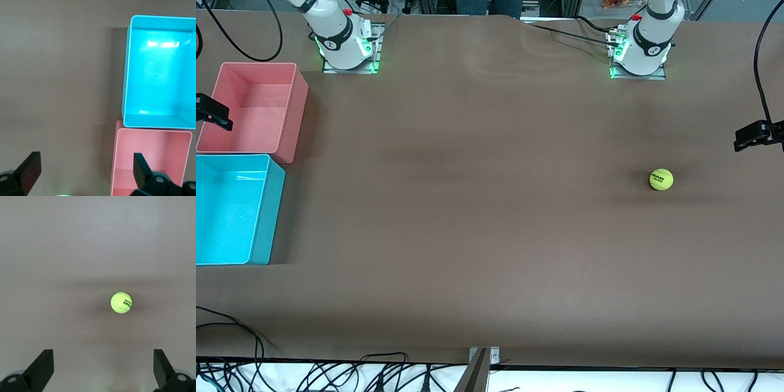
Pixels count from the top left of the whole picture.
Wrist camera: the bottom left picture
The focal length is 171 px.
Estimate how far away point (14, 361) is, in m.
0.618
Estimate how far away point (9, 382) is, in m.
0.101
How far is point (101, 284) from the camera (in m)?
0.521
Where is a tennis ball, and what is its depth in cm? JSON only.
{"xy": [121, 302], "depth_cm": 47.5}
